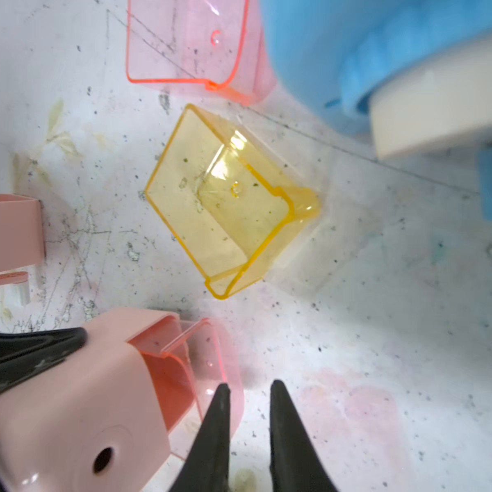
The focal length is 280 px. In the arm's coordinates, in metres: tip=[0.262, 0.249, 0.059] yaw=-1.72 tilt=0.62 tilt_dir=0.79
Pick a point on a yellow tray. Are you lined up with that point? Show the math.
Yellow tray: at (232, 207)
Going straight down, the gripper lands at: (293, 344)
Offset right in the image ≈ -0.031 m
Offset up in the image ≈ 0.061 m
Image right, in the arm's axes = (cos(yaw), sin(yaw)) = (cos(-1.72), sin(-1.72)) = (-0.149, -0.989)
Image up, in the arm's axes = (-sin(yaw), cos(yaw)) = (0.989, -0.149)
Move = offset right × image right + offset up × image up = -0.031 × (-0.149, -0.989) + 0.061 × (0.989, -0.149) = (0.065, 0.022) m
Target = tip + move = (0.262, 0.249) + (0.065, 0.022) = (0.327, 0.271) m
Length of the move = √(0.065² + 0.022²) = 0.069 m
Lined up (within 0.02 m)? 0.069 ≥ 0.02, so no
